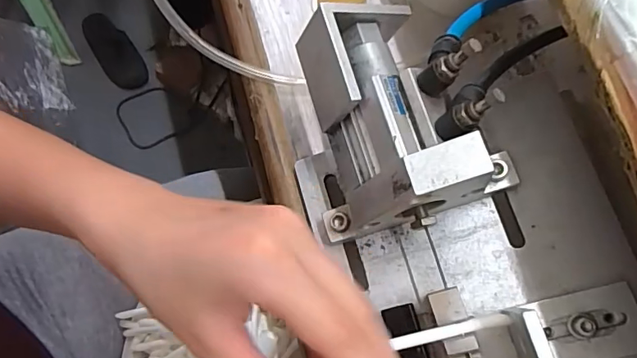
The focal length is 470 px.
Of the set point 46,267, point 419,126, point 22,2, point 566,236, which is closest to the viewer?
point 419,126

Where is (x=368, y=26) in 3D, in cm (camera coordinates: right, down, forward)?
(2.8, -8.8, 28.4)

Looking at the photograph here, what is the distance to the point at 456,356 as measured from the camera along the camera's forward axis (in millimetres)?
236

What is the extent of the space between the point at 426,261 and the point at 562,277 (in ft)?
0.229

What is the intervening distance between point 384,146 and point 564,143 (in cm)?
11.1

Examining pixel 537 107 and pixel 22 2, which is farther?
pixel 22 2

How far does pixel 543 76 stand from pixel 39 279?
42.5 centimetres

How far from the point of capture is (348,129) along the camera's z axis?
0.267 meters

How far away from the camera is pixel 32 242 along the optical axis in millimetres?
423

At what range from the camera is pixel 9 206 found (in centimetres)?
23.7

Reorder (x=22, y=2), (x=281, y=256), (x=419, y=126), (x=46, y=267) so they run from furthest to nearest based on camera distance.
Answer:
(x=22, y=2) → (x=46, y=267) → (x=419, y=126) → (x=281, y=256)

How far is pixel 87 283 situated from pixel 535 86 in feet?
1.301

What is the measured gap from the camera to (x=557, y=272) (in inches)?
10.34

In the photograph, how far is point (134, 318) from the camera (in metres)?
0.431

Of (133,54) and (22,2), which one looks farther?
(133,54)

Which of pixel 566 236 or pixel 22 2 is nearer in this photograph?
pixel 566 236

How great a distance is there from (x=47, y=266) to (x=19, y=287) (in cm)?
3.1

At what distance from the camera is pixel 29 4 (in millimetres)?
964

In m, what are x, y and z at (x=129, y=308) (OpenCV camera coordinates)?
(-0.183, 0.126, 0.429)

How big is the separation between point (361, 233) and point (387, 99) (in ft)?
0.292

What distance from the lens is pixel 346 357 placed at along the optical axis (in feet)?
0.545

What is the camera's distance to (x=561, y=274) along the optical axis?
10.29 inches

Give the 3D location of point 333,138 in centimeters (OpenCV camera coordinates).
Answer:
(0.8, -2.3, 27.2)
